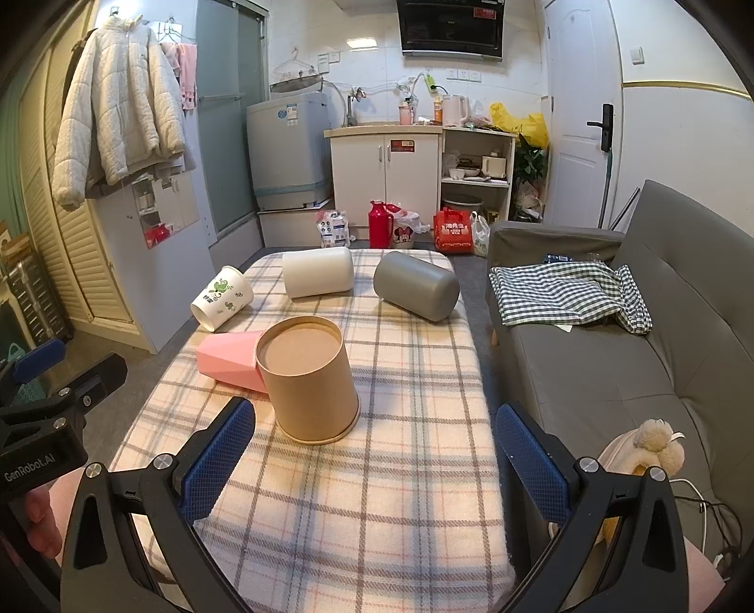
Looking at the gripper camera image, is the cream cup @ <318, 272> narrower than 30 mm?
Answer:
No.
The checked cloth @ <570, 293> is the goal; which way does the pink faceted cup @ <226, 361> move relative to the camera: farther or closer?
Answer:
Farther.
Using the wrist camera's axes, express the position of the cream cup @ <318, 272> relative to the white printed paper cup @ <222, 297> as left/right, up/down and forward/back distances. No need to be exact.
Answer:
Right: 135 mm / up: 37 mm / forward: 45 mm.
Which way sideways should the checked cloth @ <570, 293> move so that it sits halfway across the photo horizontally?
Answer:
Left.
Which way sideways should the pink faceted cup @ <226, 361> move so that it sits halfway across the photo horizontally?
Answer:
Right.
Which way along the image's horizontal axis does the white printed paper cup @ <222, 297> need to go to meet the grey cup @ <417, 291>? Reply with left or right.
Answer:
Right.
